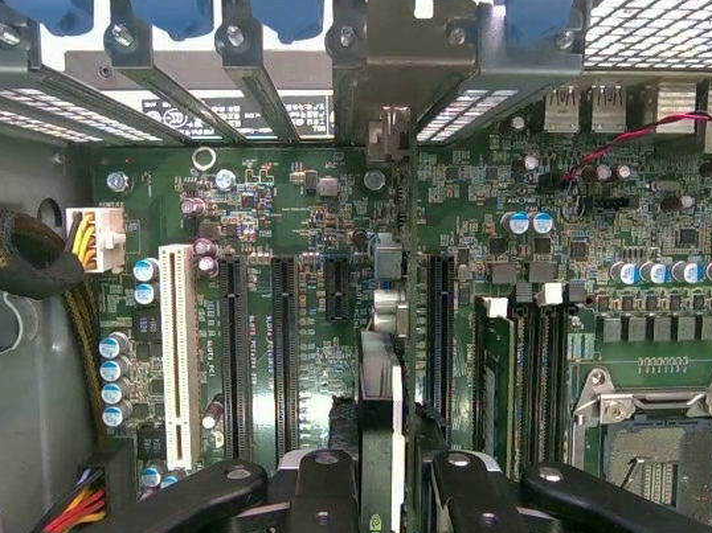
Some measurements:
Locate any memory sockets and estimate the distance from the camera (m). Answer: (524, 381), 0.215 m
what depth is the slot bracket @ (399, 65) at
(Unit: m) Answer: 0.094 m.
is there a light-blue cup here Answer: No.
